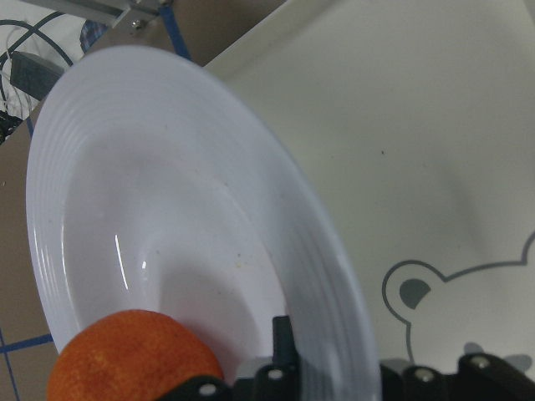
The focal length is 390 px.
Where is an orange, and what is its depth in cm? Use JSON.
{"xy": [132, 355], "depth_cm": 16.3}
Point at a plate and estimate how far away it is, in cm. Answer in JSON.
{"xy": [170, 206], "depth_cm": 19.4}
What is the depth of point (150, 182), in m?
0.193
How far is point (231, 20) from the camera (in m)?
0.252
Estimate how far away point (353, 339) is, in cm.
11.4
